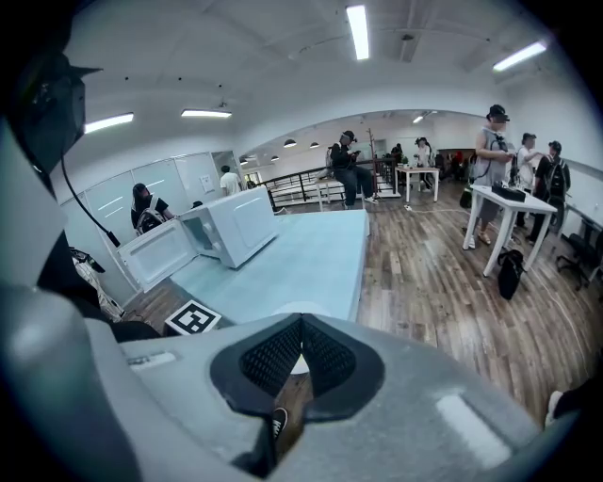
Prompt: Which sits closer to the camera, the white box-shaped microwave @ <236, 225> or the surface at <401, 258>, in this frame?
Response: the white box-shaped microwave @ <236, 225>

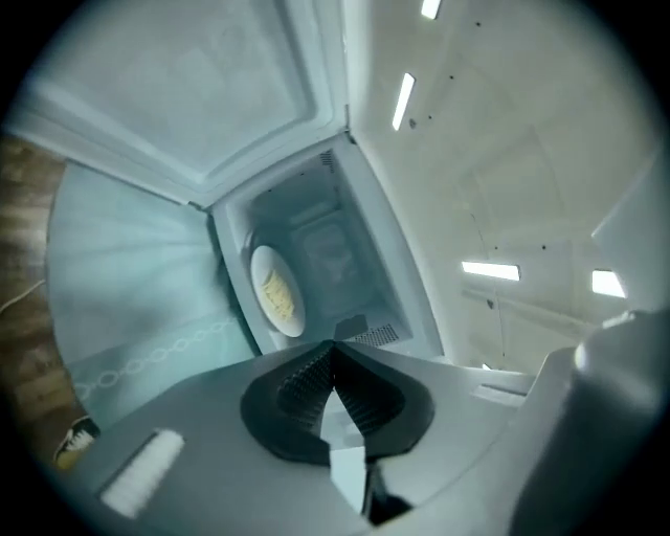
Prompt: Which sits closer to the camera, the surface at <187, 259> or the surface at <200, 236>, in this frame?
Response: the surface at <187, 259>

